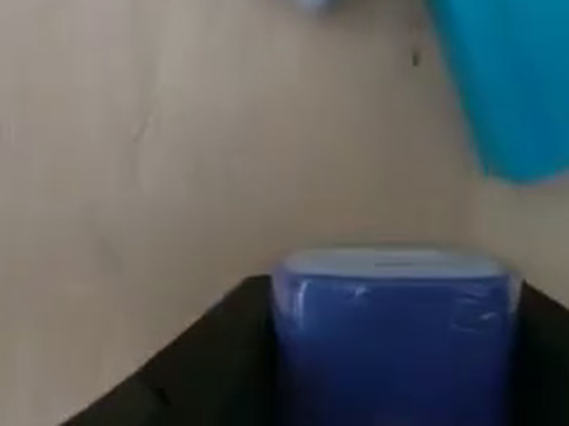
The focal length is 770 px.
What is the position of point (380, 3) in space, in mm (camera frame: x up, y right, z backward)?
(31, 14, -111)

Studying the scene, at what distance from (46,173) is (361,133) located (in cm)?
4.7

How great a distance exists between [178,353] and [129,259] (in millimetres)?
37

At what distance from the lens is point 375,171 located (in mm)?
114

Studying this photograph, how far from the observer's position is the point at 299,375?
0.286ft

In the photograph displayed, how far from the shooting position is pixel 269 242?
0.12 meters

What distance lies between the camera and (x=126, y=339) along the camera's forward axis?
116 mm

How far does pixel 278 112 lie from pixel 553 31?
0.04 metres

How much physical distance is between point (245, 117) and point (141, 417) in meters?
0.06

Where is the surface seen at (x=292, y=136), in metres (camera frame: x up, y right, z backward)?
(0.011, 0.001, -0.113)

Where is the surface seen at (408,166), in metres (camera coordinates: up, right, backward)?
(0.007, 0.019, -0.114)

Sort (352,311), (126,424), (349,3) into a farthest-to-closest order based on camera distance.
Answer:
1. (349,3)
2. (352,311)
3. (126,424)

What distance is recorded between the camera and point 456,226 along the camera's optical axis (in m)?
0.11

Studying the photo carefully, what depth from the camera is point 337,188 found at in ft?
0.37

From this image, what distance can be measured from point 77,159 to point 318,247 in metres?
0.04

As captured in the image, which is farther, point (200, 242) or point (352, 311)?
point (200, 242)

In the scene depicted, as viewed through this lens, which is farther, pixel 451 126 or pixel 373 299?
pixel 451 126

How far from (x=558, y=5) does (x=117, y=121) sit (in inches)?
2.47

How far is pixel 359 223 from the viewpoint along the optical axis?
0.11 metres

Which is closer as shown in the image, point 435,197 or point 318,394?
point 318,394

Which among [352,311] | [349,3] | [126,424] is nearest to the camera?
[126,424]

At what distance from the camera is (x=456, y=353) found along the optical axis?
8.5 cm

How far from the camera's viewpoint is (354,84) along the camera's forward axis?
112 mm
